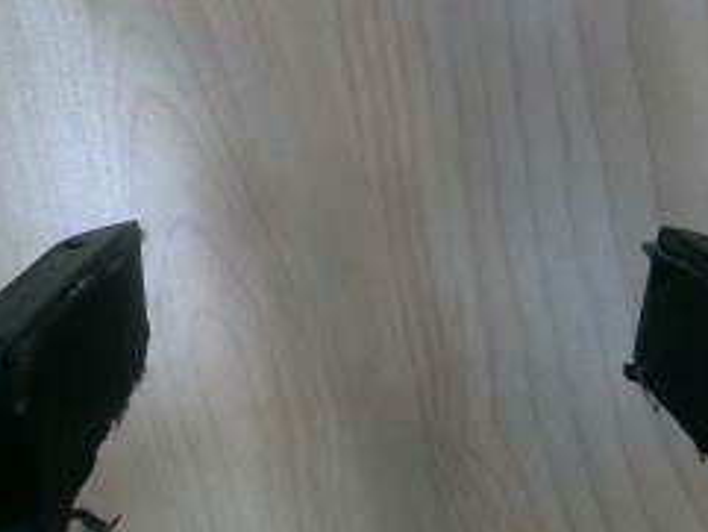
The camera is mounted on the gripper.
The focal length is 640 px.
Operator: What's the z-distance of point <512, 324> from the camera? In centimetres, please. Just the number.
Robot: 15.6
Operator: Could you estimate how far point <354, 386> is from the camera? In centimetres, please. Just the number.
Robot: 15.6
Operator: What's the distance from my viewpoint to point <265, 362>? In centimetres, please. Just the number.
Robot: 15.3
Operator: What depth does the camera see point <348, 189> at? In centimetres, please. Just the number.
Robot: 14.6
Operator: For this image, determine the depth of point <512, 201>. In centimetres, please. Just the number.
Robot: 15.0
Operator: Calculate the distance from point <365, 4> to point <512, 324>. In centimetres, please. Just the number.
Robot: 8.2
